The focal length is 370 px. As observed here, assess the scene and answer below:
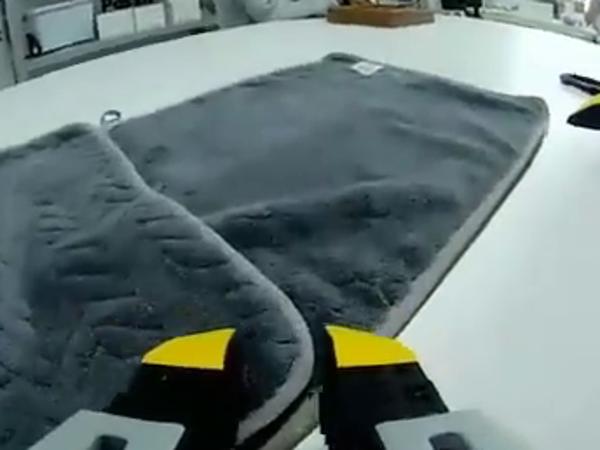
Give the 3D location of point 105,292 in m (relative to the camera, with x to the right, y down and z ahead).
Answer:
(-0.085, 0.033, 0.146)

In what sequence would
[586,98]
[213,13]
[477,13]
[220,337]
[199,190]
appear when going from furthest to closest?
[213,13] > [477,13] > [586,98] > [199,190] > [220,337]

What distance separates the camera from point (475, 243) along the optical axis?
0.607 feet

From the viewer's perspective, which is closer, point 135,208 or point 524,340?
point 524,340

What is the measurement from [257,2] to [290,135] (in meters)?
1.26

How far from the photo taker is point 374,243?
18.2cm

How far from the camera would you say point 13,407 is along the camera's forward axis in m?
0.10

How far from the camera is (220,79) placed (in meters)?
0.47

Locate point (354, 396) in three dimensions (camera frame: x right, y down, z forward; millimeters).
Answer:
(13, 40, 79)

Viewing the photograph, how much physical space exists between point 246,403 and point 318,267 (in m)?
0.07

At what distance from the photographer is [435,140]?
0.27 metres

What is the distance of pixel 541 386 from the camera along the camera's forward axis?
4.41 inches

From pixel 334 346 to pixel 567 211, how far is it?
199mm

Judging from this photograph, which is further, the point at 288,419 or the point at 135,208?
the point at 135,208

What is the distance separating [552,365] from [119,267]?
19.6cm

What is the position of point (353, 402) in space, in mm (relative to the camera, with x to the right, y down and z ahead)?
(13, 41, 77)

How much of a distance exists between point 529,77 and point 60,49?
220.6 centimetres

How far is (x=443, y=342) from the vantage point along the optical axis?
0.452 feet

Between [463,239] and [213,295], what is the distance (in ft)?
0.41

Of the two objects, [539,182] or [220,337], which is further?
[539,182]

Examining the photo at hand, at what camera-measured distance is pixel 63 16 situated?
155.6cm

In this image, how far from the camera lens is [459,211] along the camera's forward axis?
198 mm

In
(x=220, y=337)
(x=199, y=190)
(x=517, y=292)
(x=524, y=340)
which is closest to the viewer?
(x=220, y=337)
